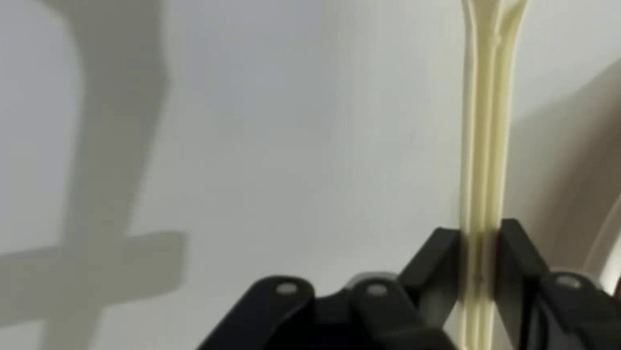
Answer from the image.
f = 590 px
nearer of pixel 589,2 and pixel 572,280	Pixel 572,280.
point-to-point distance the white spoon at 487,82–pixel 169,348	0.137 m.
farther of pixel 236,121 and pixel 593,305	Pixel 236,121.
